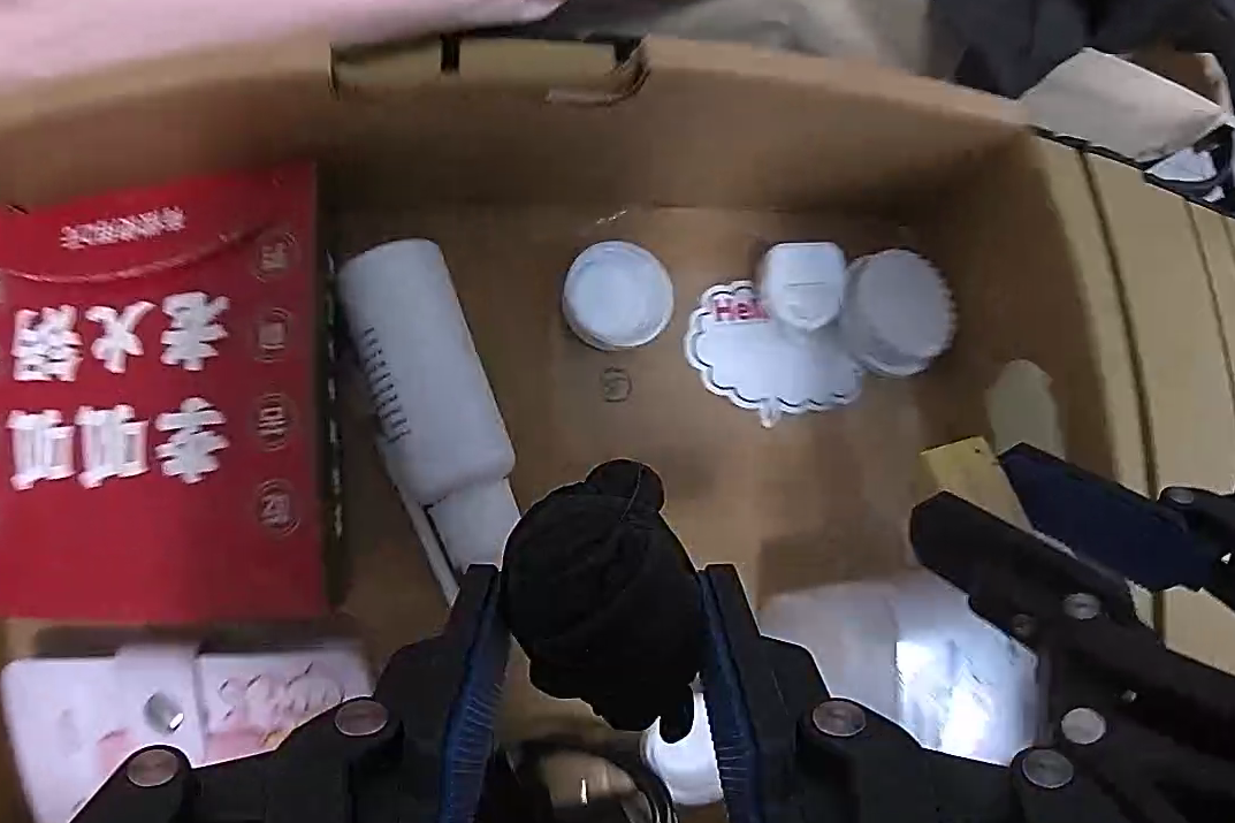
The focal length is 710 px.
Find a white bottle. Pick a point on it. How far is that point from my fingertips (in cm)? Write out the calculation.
Where the fingertips would meet: at (598, 588), depth: about 13.1 cm
White bottle: at (434, 405), depth: about 15.6 cm
Forward = object depth - fingertip depth = 15.6 - 13.1 = 2.5 cm
Right of the fingertips: about -3.7 cm
Down from the fingertips: about -3.4 cm
Distance = sqrt(forward^2 + right^2 + down^2) = sqrt(2.5^2 + (-3.7)^2 + (-3.4)^2) = 5.6 cm
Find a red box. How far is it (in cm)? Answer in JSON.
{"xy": [140, 436], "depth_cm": 13.2}
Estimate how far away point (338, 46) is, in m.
0.16
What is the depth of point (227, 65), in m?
0.12
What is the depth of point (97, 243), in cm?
13.4
